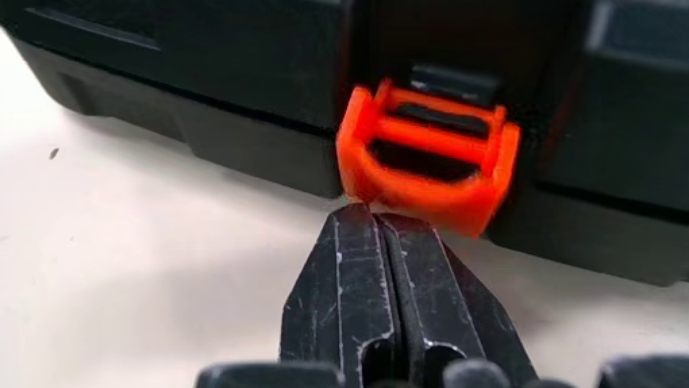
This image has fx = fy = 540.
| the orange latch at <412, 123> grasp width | 0.03m. |
